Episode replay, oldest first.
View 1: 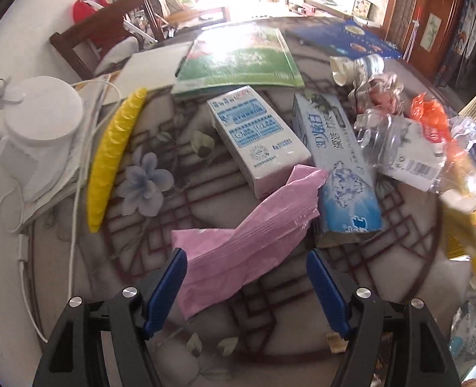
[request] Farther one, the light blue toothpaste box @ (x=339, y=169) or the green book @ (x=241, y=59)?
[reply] That would be the green book.
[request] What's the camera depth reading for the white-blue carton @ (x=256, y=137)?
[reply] About 167mm.
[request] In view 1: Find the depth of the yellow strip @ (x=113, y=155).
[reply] Close to 205mm.
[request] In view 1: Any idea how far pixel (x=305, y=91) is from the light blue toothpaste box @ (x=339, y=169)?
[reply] About 157mm.
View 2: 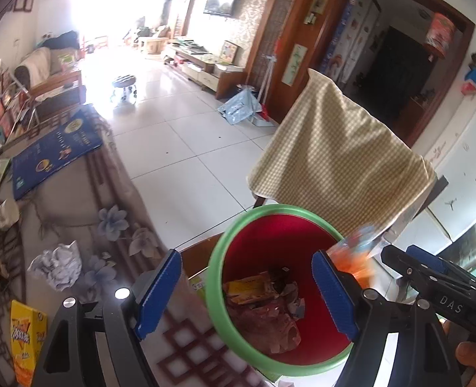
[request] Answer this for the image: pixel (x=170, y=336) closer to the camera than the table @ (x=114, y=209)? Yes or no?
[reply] yes
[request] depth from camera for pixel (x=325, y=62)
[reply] 1654mm, roughly.
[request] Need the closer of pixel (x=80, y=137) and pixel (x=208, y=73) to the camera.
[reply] Pixel (x=80, y=137) is closer to the camera.
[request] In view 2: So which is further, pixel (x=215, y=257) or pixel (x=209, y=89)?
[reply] Pixel (x=209, y=89) is farther.
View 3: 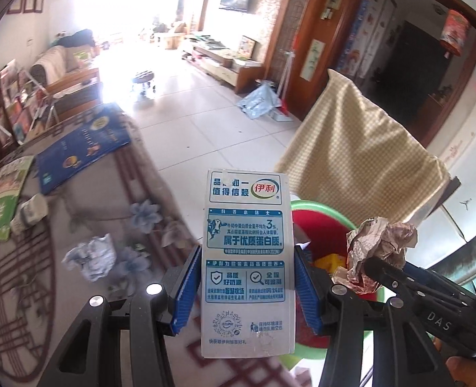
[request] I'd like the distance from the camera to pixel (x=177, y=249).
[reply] Somewhere near 295mm.
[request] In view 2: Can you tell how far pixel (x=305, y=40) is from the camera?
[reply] Pixel (x=305, y=40) sits about 1519mm away.
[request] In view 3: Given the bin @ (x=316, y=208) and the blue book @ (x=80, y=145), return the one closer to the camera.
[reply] Should be the bin.
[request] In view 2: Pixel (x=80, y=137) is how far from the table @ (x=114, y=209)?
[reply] Estimated: 250mm.
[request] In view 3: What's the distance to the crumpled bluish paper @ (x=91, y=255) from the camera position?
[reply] Somewhere near 206mm.
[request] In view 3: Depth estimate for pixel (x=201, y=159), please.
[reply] I'd estimate 1493mm.
